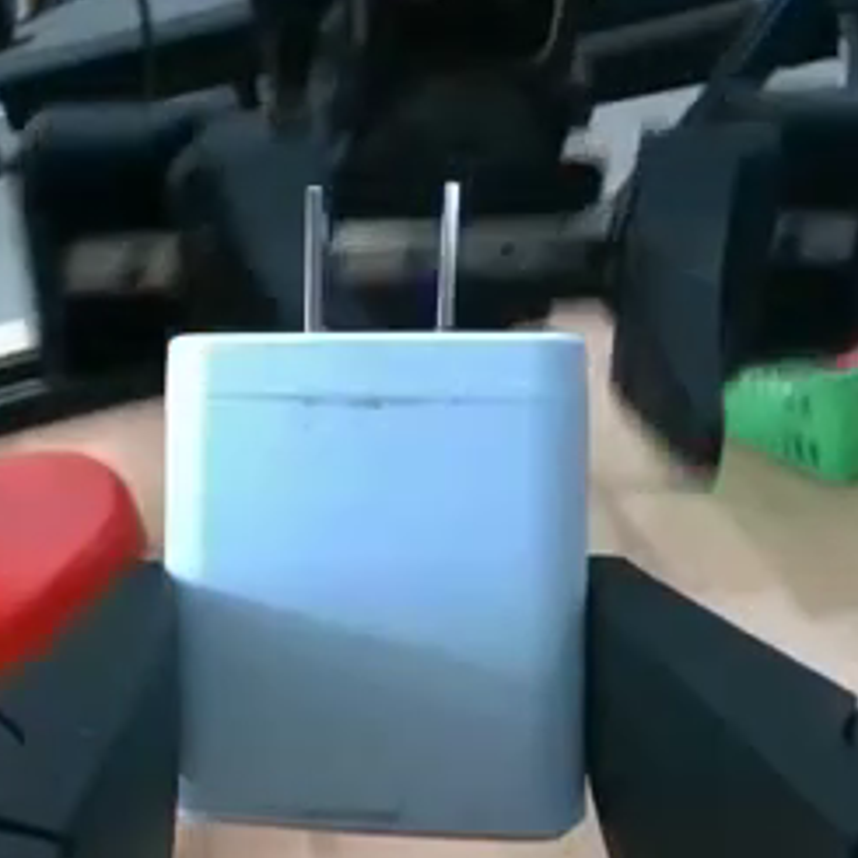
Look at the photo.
Q1. Could you tell me the width of the white plug adapter, in inches? Number only.
A1. 1.4

Q2. Please tell me the depth of the white plug adapter as seen from the camera. (in inches) Number only.
A2. 3.8

